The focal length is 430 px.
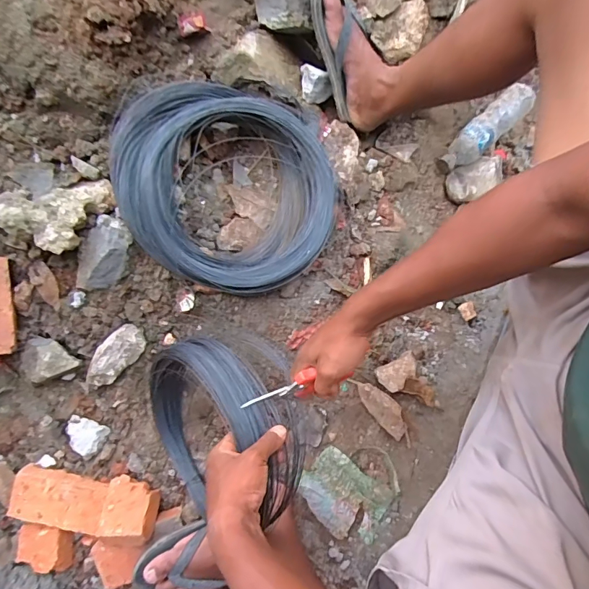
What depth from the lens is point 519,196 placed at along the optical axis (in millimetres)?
355

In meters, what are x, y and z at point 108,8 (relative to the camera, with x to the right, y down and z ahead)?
(-0.268, -0.414, 0.634)

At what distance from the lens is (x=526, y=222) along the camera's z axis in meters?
0.361

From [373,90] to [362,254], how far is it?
27.4 cm

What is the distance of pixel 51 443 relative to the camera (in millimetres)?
728

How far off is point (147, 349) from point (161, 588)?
356 mm

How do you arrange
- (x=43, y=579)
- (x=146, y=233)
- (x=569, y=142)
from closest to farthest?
(x=569, y=142)
(x=146, y=233)
(x=43, y=579)

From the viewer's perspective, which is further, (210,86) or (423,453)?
(423,453)

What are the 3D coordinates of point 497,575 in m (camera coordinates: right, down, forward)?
(0.169, 0.234, 0.345)

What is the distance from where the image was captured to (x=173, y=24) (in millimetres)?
702

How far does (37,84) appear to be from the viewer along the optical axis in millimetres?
662

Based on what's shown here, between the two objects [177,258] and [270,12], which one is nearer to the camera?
[177,258]

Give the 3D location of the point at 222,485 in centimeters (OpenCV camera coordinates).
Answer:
(-7.4, 19.5, 43.5)

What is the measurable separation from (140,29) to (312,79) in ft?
0.920

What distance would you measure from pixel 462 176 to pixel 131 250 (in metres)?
0.629

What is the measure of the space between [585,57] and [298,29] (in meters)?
0.488

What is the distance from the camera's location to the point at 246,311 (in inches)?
28.66

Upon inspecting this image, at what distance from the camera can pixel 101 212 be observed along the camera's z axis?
0.666 meters

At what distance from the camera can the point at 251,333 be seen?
73.9 cm

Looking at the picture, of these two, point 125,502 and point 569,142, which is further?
point 125,502

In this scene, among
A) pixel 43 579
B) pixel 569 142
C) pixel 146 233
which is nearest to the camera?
pixel 569 142

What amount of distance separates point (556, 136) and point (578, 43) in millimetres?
83

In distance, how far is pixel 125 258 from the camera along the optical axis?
2.223 ft
